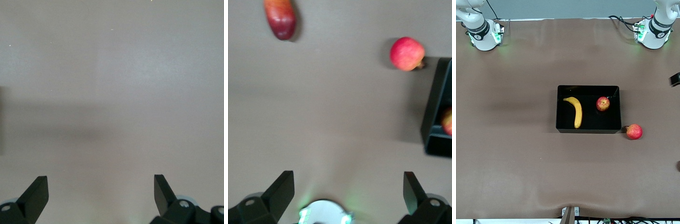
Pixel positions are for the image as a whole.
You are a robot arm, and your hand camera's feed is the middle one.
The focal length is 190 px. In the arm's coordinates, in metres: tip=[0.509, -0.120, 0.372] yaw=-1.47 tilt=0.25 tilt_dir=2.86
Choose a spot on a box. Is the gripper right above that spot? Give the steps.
Box: pixel (431, 114)
Where the gripper would land: (369, 89)
Offset right in the image ≈ 0.153 m
Offset up in the image ≈ -0.046 m
Image right, in the arm's axes = (cos(yaw), sin(yaw)) = (cos(-1.47), sin(-1.47)) = (0.101, -0.995)
Image up, in the arm's axes = (-sin(yaw), cos(yaw)) = (0.995, 0.101)
Move = offset right · image right + offset up · image up = 0.153 · (0.101, -0.995) + (-0.046) · (0.995, 0.101) = (-0.030, -0.157) m
Target = tip + move = (0.509, -0.120) + (-0.030, -0.157) = (0.479, -0.277) m
Distance to move = √((-0.030)² + (-0.157)²) = 0.160 m
Lined up (within 0.02 m)? 0.160 ≥ 0.02, so no
